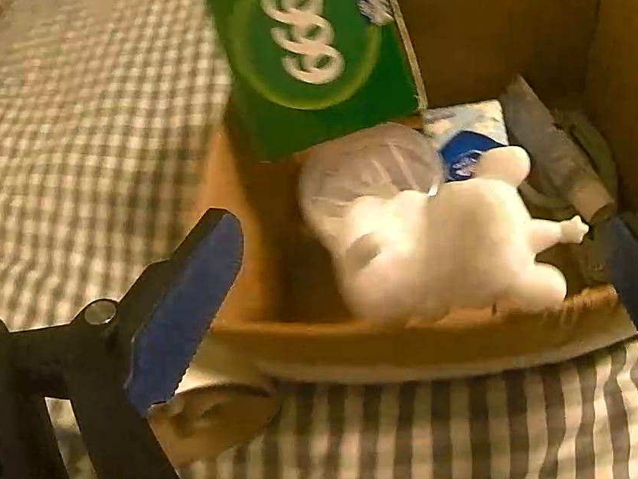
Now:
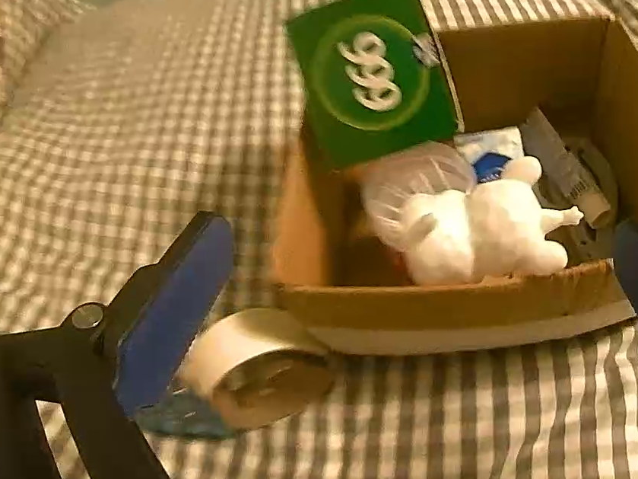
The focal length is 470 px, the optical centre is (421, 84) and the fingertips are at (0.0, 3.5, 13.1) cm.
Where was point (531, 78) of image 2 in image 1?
[510, 40]
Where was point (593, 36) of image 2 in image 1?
out of view
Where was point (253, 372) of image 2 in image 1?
[190, 402]
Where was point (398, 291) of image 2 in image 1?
[347, 329]
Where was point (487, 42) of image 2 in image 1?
out of view
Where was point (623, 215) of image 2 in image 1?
[624, 207]
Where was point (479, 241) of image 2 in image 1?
[449, 260]
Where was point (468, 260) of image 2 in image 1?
[435, 286]
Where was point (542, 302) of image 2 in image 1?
[532, 335]
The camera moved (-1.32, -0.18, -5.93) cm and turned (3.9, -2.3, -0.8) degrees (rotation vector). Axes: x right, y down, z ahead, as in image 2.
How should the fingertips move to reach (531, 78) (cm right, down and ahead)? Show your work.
Match in image 1: (510, 40)
Lens distortion: small
Without the rotation = (510, 40) rotated by (-3.9, 2.3, 0.8) degrees = (530, 73)
Shift in y = 73 - 78 = -5 px, too small to triangulate
Estimated depth ≈ 35.3 cm
Right of the camera = (x - centre x) * depth / focal length = (531 - 421) * 35.3 / 470 = 8.3 cm
Down from the camera = (y - centre y) * depth / focal length = (78 - 84) * 35.3 / 470 = -0.5 cm
Offset = (right, down, depth) - fingertips = (8.3, -0.5, 35.3) - (0.0, 3.5, 13.1) = (8.3, -4.0, 22.2) cm
Between the fingers? no
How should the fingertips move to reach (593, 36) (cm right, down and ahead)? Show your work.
Match in image 1: out of view, so can't triangulate
Estimated depth ≈ 33.3 cm
Right of the camera ≈ 12.8 cm
Down from the camera ≈ -3.6 cm
Offset = (right, down, depth) - fingertips = (12.8, -3.6, 33.3) - (0.0, 3.5, 13.1) = (12.8, -7.1, 20.2) cm
Between the fingers? no
